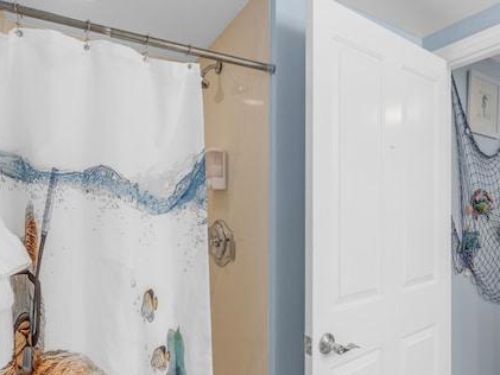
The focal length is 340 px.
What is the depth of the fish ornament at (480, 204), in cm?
212.1
